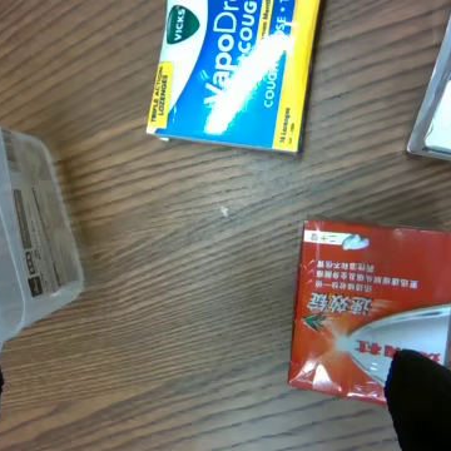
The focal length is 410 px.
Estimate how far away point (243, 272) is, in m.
0.240
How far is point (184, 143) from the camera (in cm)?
24.5
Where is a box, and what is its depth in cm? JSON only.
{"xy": [380, 271], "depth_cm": 19.3}
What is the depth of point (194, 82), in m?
0.209
